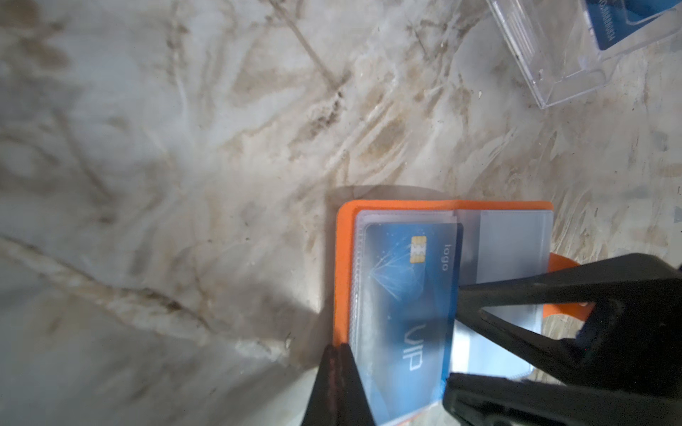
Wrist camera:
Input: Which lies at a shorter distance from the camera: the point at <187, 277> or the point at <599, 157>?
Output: point at <187, 277>
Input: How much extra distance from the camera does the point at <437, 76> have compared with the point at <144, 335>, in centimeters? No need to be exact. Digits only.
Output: 5
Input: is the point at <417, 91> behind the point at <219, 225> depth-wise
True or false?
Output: true
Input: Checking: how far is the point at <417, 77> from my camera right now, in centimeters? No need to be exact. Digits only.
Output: 11
